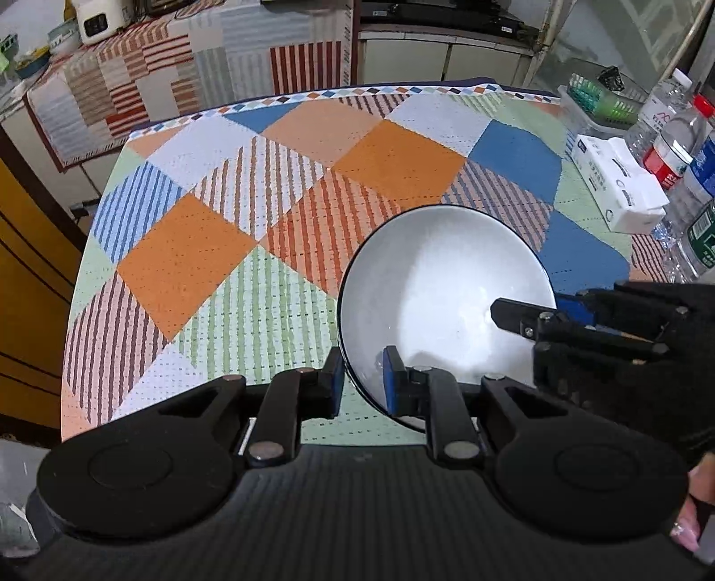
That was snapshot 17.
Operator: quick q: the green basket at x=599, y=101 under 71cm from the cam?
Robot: Yep.
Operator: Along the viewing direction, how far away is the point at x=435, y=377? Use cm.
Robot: Roughly 10.0cm.
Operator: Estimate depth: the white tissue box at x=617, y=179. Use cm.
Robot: Roughly 30.8cm.
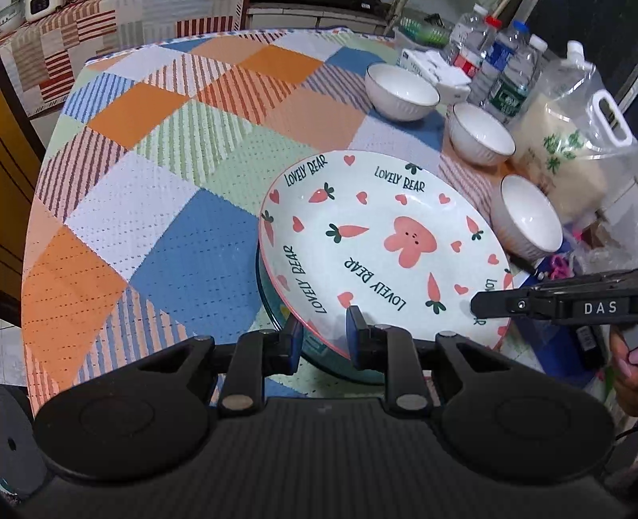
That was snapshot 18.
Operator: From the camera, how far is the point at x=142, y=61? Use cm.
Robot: Roughly 39.6cm.
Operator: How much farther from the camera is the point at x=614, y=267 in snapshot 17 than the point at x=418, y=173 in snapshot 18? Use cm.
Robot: 5.4cm.
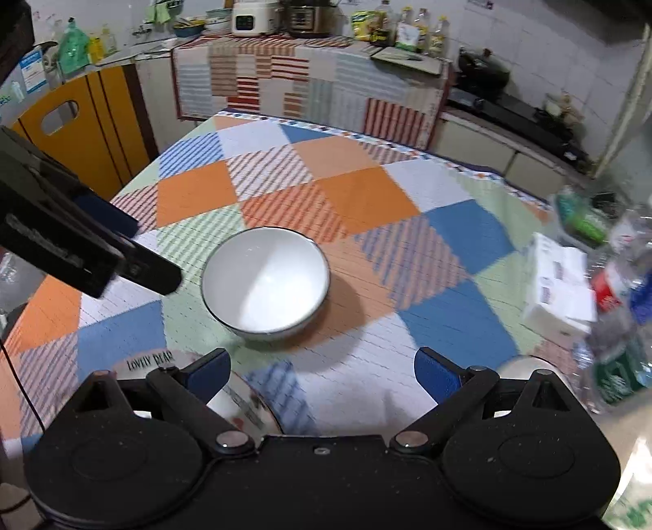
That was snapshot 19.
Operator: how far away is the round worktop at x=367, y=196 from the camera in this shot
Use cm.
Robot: Roughly 43.1cm.
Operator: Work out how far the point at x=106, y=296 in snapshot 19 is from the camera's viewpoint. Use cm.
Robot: Roughly 31.2cm.
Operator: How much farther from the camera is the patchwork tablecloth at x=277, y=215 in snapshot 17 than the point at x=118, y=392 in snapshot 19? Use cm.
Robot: 25.7cm.
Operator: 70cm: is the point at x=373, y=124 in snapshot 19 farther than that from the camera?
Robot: Yep.
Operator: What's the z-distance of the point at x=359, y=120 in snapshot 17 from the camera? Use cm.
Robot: Roughly 40.6cm.
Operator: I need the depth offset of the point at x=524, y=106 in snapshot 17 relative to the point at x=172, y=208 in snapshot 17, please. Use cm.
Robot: Roughly 13.0cm.
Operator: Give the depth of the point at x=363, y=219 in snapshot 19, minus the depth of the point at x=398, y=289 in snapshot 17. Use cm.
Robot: 22.2cm.
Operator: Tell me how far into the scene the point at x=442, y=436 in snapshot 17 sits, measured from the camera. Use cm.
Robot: Roughly 6.5cm.
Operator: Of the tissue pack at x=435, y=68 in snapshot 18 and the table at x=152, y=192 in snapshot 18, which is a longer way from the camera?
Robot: The tissue pack.
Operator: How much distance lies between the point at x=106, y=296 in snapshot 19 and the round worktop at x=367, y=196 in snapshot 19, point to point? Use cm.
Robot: Roughly 38.6cm.
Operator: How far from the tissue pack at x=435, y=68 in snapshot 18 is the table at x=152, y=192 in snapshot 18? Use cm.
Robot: Roughly 52.4cm.
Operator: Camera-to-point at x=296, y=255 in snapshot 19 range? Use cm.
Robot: Roughly 28.9cm.
